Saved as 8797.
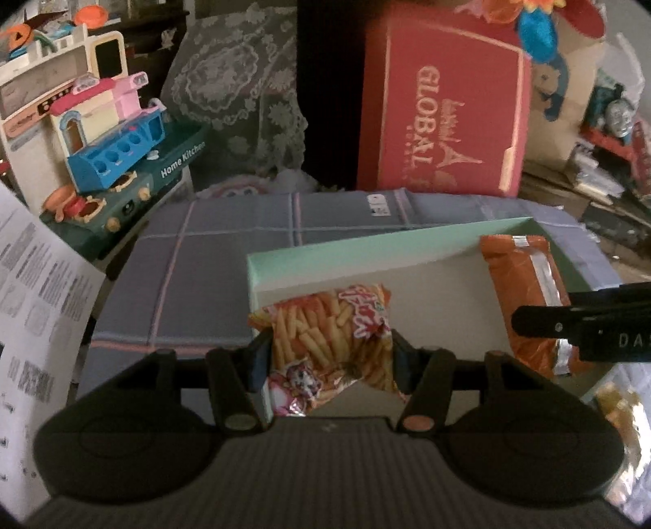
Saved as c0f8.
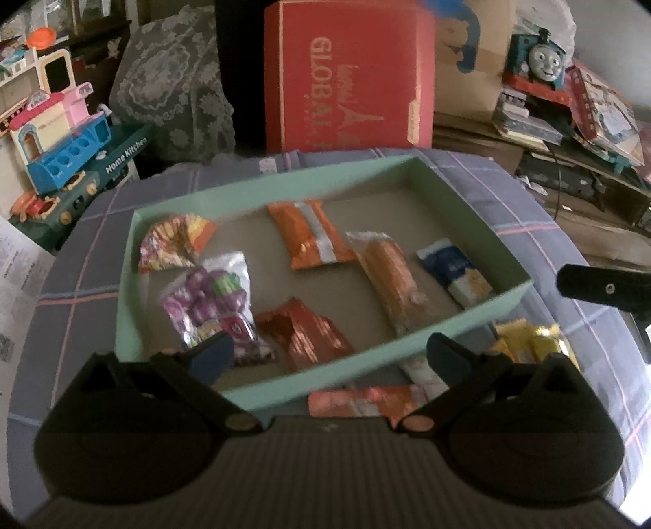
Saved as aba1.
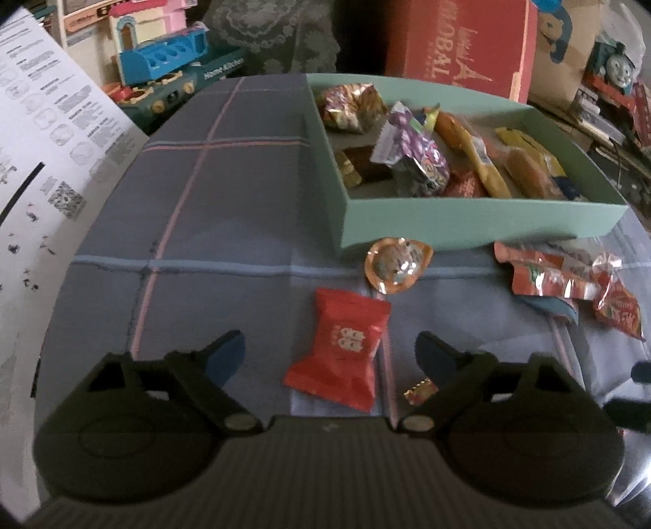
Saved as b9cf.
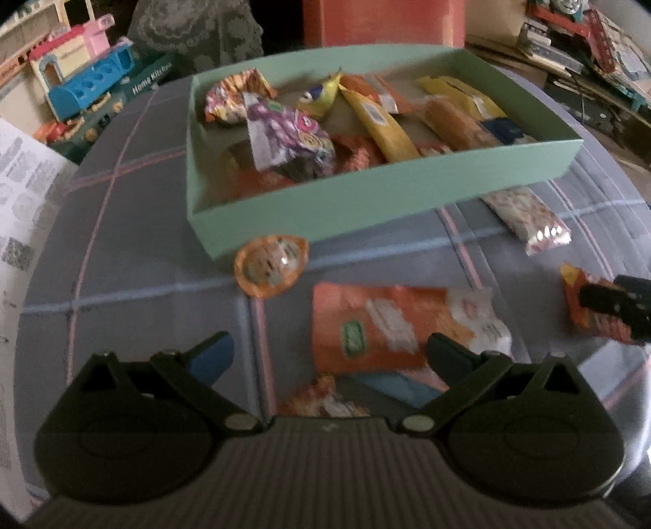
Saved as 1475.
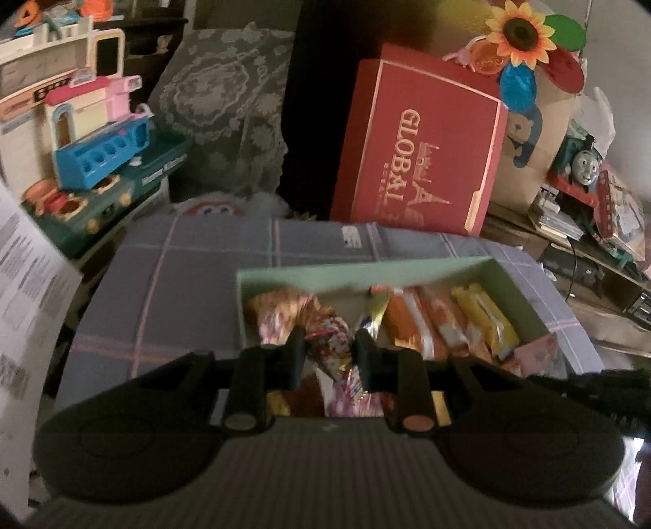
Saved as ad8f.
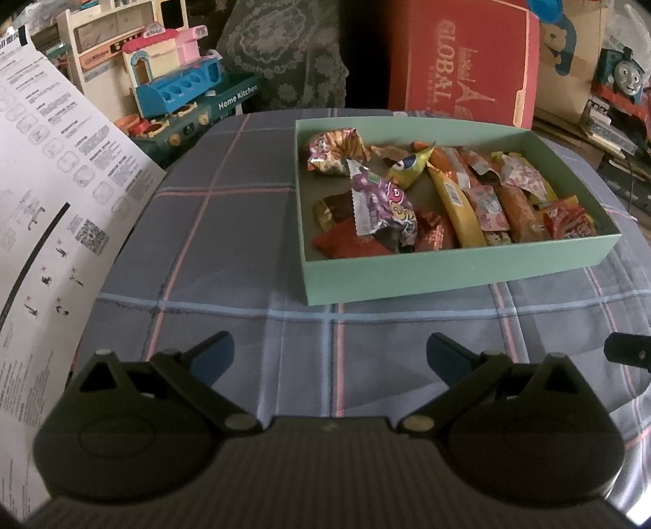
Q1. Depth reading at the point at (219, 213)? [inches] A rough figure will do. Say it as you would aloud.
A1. thirteen inches

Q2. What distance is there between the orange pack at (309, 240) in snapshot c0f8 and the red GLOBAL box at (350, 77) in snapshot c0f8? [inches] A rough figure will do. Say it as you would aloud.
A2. fifteen inches

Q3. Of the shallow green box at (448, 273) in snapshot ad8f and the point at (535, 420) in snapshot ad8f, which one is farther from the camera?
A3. the shallow green box at (448, 273) in snapshot ad8f

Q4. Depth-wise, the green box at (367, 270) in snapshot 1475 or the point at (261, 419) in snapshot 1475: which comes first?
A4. the point at (261, 419) in snapshot 1475

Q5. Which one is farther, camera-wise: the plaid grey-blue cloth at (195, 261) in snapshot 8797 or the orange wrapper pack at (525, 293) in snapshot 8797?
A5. the plaid grey-blue cloth

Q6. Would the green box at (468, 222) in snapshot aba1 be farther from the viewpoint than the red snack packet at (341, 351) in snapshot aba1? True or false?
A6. true

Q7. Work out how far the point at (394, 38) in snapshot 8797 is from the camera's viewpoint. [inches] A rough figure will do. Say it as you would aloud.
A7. sixteen inches

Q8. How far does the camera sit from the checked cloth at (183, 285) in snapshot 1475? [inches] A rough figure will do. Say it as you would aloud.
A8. thirteen inches

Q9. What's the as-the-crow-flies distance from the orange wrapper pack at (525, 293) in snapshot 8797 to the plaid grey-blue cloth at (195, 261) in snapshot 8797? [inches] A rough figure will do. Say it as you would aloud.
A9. fourteen inches

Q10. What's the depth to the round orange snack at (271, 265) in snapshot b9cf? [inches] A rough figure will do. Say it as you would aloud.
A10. seven inches

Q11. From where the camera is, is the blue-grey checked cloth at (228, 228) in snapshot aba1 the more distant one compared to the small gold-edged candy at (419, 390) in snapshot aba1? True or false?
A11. true

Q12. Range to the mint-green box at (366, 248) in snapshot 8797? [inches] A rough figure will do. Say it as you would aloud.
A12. twelve inches

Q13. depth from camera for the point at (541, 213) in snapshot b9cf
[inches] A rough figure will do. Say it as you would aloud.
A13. eight inches

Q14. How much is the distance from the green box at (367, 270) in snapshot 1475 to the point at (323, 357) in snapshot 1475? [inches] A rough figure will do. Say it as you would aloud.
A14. nine inches

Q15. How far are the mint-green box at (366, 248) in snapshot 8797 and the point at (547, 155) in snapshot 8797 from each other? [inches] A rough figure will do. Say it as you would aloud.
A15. twenty-four inches

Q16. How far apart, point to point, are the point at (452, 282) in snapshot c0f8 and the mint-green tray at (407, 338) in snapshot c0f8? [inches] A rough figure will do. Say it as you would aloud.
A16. five inches

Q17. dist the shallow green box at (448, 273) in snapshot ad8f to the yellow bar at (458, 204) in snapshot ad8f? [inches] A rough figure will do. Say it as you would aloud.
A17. three inches

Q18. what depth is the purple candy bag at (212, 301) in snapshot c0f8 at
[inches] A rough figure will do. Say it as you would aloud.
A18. nine inches

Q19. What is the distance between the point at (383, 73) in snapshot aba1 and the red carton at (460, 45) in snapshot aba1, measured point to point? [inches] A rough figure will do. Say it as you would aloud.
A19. seven inches

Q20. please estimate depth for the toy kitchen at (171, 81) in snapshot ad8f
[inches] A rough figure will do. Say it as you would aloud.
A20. twenty-four inches

